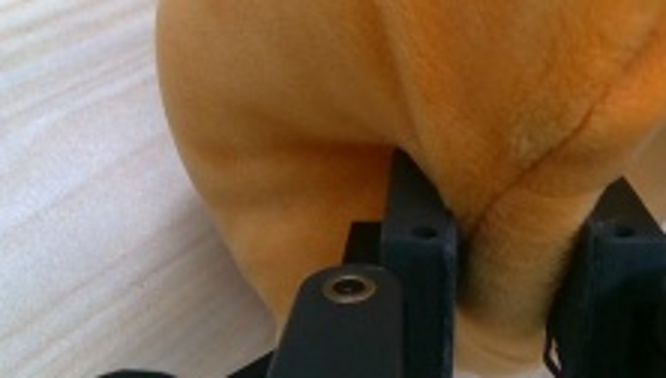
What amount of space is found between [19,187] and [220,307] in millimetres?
53

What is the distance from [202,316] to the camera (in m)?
0.157

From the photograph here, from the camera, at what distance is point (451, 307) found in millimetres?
78

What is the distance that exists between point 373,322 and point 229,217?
5.7cm

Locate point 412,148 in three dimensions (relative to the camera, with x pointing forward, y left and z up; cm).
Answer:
(8.3, -1.0, 0.5)

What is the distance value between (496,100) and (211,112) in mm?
46

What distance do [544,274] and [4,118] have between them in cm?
13.9

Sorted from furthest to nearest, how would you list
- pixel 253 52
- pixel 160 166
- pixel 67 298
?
pixel 160 166, pixel 67 298, pixel 253 52

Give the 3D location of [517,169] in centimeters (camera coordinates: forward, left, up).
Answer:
(7.4, -2.2, 0.2)

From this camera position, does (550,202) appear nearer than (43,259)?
Yes

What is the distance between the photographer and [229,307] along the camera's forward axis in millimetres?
160

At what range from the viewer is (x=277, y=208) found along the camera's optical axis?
107 millimetres

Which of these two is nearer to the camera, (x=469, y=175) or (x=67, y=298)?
(x=469, y=175)

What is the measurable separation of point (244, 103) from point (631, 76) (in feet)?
0.175

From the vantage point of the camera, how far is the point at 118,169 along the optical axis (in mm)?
170

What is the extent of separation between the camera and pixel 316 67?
8.3 centimetres

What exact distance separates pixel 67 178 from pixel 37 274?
2.5 centimetres

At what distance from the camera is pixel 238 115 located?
3.81 inches

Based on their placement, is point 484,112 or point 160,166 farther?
point 160,166

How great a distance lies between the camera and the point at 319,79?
84 mm

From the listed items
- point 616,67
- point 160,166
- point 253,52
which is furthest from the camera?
point 160,166

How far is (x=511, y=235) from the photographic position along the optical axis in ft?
0.259

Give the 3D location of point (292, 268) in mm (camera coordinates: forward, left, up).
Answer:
(113, 6, -13)
